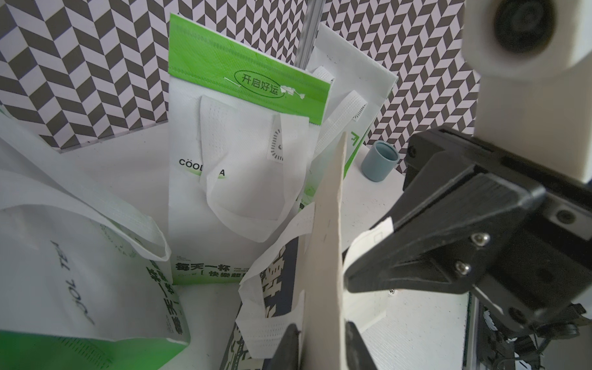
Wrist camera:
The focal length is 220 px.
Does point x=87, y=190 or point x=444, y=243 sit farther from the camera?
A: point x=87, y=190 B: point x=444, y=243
A
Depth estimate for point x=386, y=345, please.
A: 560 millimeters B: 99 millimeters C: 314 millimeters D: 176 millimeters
C
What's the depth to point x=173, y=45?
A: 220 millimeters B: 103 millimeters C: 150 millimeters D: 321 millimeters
C
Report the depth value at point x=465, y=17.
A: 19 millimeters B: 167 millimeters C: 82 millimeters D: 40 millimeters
C
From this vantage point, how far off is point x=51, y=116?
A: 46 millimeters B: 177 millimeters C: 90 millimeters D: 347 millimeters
D
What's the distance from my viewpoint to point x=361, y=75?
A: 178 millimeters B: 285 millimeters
B
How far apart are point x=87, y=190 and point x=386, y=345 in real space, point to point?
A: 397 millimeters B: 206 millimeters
A
